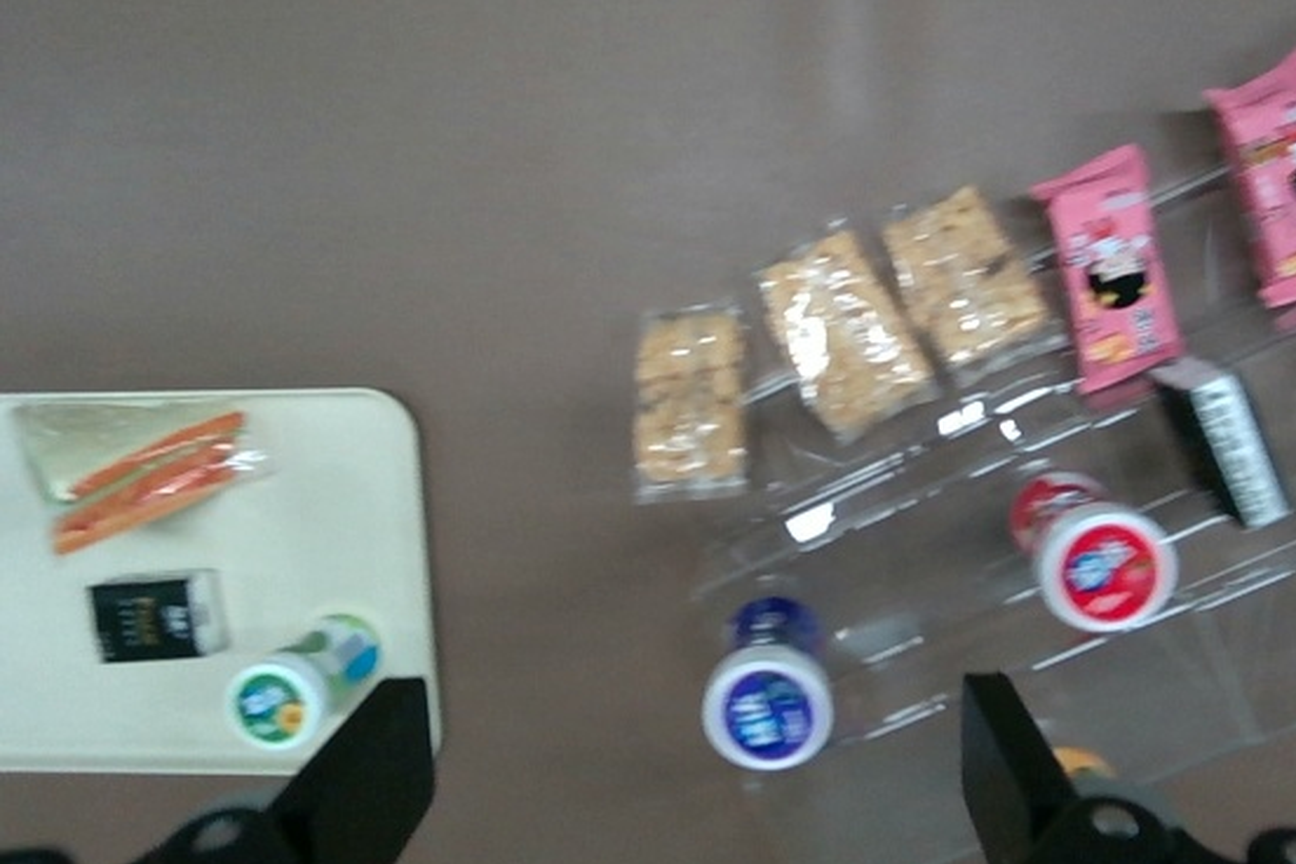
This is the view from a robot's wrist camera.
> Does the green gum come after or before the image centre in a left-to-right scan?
before
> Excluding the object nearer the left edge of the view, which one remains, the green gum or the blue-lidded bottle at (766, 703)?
the blue-lidded bottle
